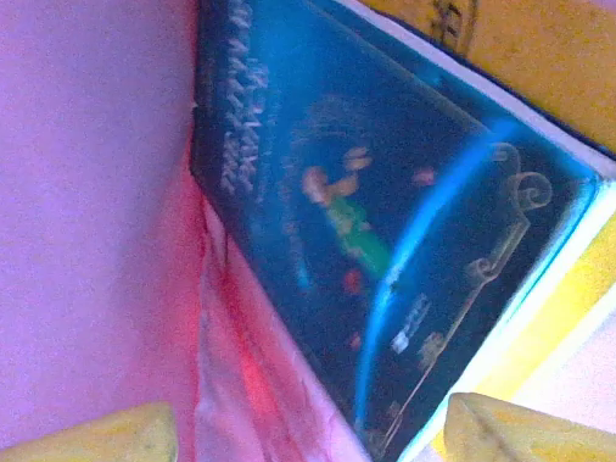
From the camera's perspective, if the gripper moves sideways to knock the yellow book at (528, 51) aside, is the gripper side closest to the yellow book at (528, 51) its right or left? right
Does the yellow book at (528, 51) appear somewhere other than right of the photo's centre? no
